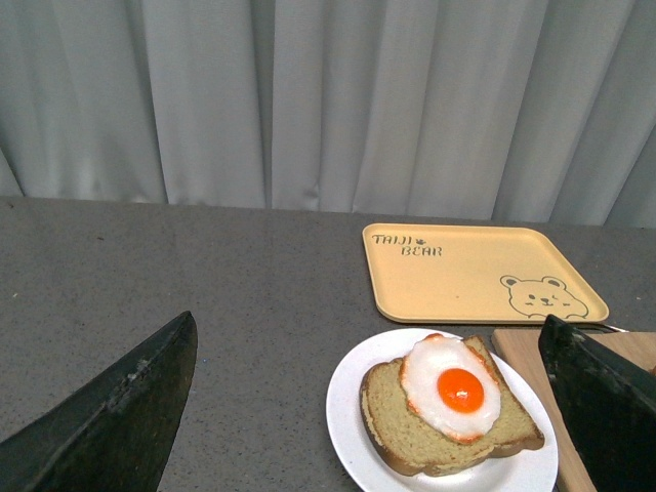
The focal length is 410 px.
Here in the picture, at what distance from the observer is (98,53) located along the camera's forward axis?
1.917 feet

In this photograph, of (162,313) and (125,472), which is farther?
(162,313)

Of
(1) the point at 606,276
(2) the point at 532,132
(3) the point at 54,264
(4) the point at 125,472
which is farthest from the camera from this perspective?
(2) the point at 532,132

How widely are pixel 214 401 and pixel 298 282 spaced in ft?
0.69

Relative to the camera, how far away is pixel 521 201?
73.9 centimetres

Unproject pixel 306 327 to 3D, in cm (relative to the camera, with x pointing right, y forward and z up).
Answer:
(-2.4, 49.1, -9.0)

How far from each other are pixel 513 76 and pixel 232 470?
2.066ft

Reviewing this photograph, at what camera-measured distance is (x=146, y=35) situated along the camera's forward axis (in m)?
0.57

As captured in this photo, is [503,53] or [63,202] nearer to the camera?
[503,53]

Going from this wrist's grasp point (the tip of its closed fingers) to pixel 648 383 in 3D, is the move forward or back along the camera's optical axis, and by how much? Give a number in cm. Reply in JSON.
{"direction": "back", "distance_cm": 2.8}

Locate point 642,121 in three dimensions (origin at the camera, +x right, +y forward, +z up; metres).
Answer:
(0.503, 0.648, 0.209)

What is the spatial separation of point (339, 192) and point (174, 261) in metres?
0.30

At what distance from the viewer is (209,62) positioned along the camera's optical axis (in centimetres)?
59.3

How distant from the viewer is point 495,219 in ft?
2.52

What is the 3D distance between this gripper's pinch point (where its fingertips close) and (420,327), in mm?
422

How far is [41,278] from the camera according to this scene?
0.54 m

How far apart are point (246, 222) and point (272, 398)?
35.6 cm

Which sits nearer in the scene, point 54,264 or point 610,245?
point 54,264

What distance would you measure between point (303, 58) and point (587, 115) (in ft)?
1.50

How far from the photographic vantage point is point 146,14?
558 mm

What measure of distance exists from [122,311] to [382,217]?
44.0 cm

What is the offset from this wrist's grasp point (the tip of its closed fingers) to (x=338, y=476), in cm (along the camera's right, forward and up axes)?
(-0.1, 23.9, -16.9)

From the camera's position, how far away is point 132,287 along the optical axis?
53.4 centimetres

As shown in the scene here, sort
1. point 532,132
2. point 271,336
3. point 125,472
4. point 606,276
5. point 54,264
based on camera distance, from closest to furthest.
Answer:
point 125,472 → point 271,336 → point 54,264 → point 606,276 → point 532,132

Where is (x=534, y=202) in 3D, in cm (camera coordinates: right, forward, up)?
(37.2, 73.2, 8.9)

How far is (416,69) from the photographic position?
592 millimetres

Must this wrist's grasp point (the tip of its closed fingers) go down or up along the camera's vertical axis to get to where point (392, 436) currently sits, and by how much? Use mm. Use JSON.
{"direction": "down", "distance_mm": 137}
